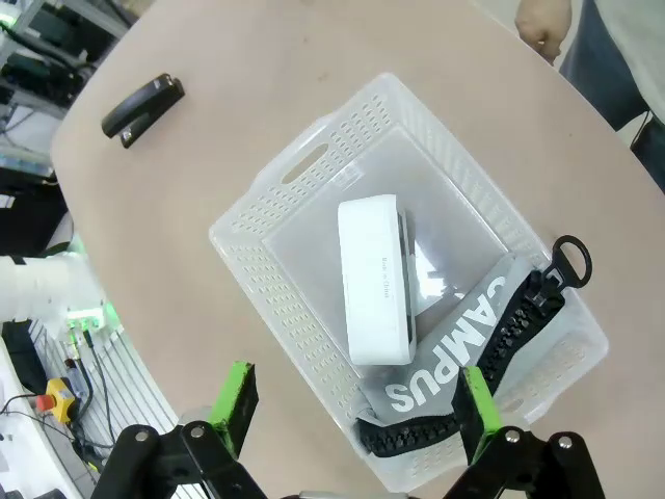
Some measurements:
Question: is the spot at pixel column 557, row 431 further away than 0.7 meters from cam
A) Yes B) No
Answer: B

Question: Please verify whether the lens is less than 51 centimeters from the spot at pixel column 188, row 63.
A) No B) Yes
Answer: B

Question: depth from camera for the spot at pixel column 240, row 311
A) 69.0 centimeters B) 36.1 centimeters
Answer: B

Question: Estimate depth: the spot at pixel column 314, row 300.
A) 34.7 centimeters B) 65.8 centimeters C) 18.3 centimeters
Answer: A

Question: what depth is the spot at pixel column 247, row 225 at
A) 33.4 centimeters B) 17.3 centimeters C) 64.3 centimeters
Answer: A

